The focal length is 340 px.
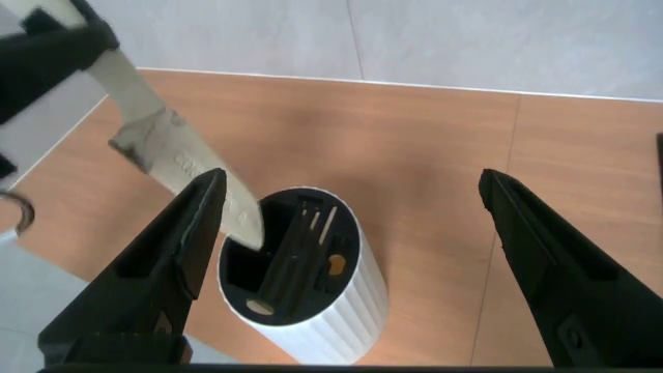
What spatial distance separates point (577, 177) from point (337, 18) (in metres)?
0.522

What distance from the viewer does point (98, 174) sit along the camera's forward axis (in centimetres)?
85.4

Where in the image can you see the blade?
[155, 135]

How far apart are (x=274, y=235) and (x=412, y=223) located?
11.18 inches

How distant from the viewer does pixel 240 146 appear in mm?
788

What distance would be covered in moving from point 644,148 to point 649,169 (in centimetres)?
4.5

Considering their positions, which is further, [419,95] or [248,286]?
[419,95]

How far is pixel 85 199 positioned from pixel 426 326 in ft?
2.665

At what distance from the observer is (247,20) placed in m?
0.764

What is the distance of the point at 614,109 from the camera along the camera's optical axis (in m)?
0.601

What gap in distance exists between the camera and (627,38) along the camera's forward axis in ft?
1.696

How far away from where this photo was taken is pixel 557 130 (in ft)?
1.988

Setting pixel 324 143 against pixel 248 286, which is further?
pixel 324 143

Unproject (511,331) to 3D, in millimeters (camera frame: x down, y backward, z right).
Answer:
(194, -443, 241)

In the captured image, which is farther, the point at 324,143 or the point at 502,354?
the point at 324,143

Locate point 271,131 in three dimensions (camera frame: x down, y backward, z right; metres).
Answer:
(-0.125, -0.793, -0.133)

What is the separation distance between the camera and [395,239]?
21.93 inches

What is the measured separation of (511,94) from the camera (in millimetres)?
657
